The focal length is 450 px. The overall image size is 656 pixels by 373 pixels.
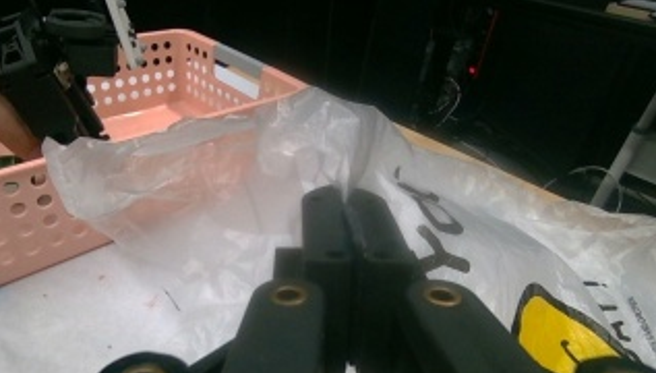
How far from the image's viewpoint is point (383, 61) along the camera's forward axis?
1811mm

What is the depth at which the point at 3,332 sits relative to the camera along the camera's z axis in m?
0.244

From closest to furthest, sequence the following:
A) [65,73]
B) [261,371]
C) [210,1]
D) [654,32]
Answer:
1. [261,371]
2. [65,73]
3. [654,32]
4. [210,1]

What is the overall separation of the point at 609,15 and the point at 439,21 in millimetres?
1002

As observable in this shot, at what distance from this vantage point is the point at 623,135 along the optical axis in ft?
4.804

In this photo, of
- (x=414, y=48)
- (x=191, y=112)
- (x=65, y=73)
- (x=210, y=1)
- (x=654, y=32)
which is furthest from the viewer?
(x=414, y=48)

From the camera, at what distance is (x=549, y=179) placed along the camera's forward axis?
1698mm

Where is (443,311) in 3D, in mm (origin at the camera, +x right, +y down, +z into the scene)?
(18, 19, 69)

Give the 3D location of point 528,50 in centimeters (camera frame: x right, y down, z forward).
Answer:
(75.8, -51.2, 177.5)

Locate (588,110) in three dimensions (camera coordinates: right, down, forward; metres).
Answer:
(0.868, -0.250, 1.562)

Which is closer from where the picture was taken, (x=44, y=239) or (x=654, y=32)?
(x=44, y=239)

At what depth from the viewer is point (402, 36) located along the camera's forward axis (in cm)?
173.0

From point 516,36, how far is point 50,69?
1.865 meters

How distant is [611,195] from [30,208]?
65.48 inches

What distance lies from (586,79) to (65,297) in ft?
5.605

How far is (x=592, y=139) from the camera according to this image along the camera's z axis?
1.559m

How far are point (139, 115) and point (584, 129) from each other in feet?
5.042

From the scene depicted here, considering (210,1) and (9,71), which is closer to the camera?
(9,71)

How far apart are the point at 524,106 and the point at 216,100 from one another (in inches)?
63.38

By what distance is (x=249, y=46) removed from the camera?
1344mm

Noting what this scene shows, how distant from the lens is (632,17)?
0.909 m

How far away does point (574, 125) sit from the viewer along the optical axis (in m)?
1.618

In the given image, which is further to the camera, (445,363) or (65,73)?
(65,73)
